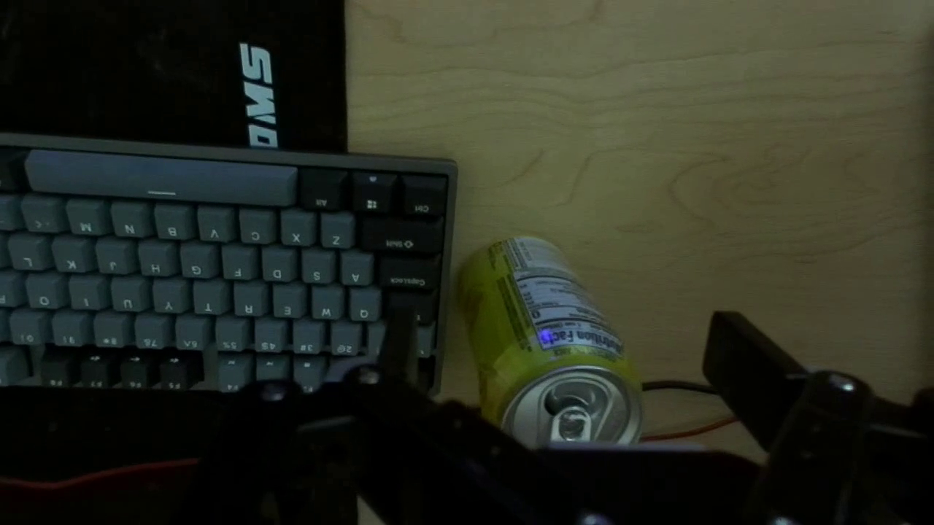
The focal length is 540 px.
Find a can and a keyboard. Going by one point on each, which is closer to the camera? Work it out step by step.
Can: at (559, 380), depth ≈ 20.2 cm
Keyboard: at (209, 265), depth ≈ 26.8 cm
Comparison: 20.2 < 26.8
Answer: can
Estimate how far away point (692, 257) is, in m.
0.318
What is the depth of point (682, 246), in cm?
31.4
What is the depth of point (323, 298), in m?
0.280
